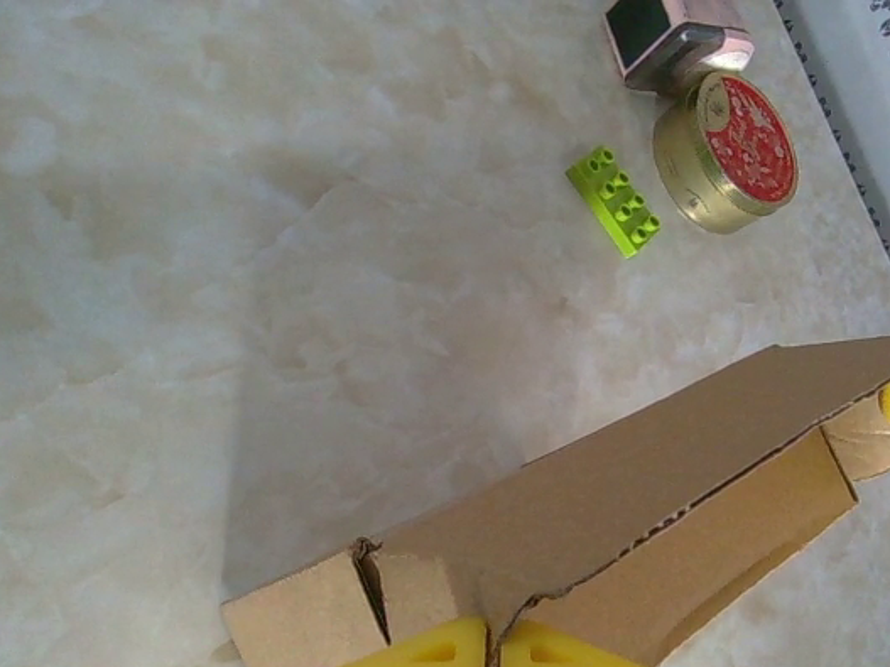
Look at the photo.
Is the green brick seen at (615, 200) closer to the image's left edge than to its right edge?
a) no b) yes
a
Of left or right, which half of the picture contains the green brick seen at (615, 200)?
a) right b) left
a
After spinning the image half a turn, is the box seen at (634, 490) on the left-hand side?
a) yes b) no
a
